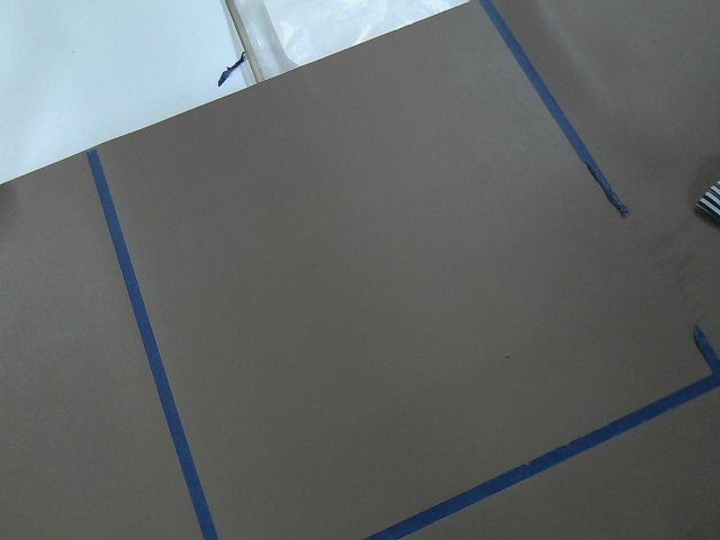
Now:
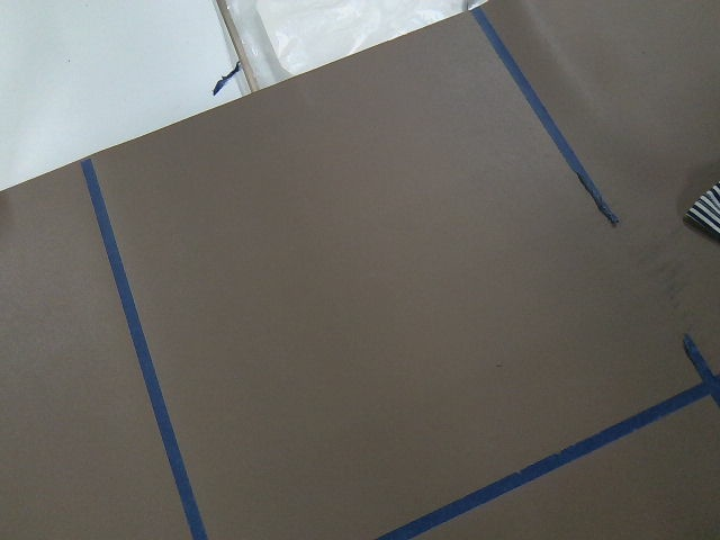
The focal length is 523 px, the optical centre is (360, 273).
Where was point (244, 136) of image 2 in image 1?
[250, 127]
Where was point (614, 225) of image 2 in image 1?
[624, 216]
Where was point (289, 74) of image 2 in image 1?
[294, 65]
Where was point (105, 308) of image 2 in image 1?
[111, 300]
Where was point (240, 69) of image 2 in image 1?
[245, 59]
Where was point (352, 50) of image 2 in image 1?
[358, 40]
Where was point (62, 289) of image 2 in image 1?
[68, 280]
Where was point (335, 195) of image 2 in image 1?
[342, 185]
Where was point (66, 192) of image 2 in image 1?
[72, 184]
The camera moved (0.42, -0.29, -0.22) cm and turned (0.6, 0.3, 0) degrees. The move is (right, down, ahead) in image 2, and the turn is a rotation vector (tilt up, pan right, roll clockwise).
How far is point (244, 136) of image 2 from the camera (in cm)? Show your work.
Match in image 1: (250, 127)
Lens distortion: small
Corrected for the turn = (250, 127) rotated by (-0.6, -0.3, 0) degrees = (247, 133)
Shift in x = 247 - 244 = 3 px, too small to triangulate
Estimated depth ≈ 48.5 cm
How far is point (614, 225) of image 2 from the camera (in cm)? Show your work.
Match in image 1: (624, 216)
Lens distortion: small
Corrected for the turn = (624, 216) rotated by (-0.6, -0.3, 0) degrees = (620, 222)
Shift in x = 620 - 614 = 6 px, too small to triangulate
Estimated depth ≈ 44.6 cm
